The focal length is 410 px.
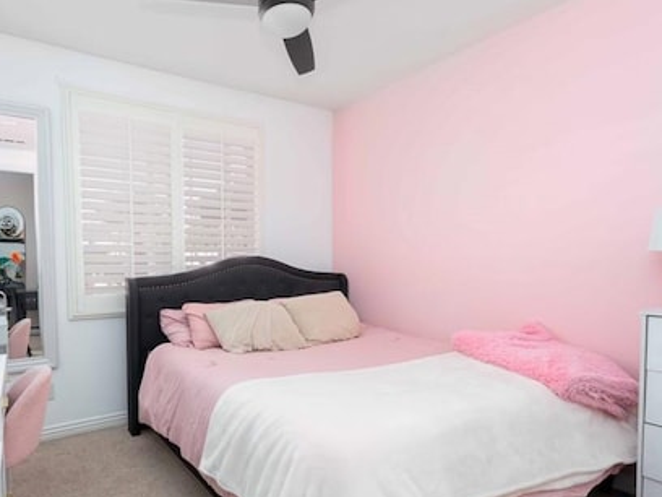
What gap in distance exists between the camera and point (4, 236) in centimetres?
233

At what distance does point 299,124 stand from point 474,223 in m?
1.77

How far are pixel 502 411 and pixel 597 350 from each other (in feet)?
3.68

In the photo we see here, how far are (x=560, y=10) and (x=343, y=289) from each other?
7.53 ft

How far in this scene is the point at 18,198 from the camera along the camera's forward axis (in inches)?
94.2

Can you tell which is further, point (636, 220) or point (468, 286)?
point (468, 286)

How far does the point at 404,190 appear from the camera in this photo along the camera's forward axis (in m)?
3.45

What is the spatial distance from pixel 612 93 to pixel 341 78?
1690 mm

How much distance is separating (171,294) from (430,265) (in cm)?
192

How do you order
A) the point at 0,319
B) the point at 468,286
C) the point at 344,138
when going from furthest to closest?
the point at 344,138 → the point at 468,286 → the point at 0,319

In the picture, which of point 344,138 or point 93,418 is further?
point 344,138

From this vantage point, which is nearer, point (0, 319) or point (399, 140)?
point (0, 319)

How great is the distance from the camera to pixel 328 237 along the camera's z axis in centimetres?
403

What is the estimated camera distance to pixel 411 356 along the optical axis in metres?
2.45

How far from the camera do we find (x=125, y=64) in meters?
2.85

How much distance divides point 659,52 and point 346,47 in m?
1.59

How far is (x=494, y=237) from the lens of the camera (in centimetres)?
291

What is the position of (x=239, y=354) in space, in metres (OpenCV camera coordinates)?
(-0.57, 0.65, 2.41)

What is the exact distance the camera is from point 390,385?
1788mm

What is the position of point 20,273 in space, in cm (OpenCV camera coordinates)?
(-201, 16, 236)

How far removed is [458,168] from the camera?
311 centimetres

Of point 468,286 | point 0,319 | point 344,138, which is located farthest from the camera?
point 344,138

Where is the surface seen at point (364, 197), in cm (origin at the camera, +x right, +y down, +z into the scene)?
(25, -43, 378)
